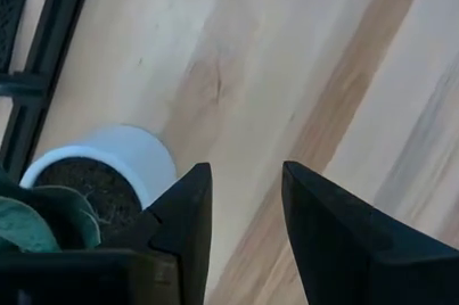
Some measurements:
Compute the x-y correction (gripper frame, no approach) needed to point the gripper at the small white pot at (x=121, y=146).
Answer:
left: 7.5 cm; down: 5.4 cm
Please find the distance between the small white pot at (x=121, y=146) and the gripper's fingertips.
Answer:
17.0 cm
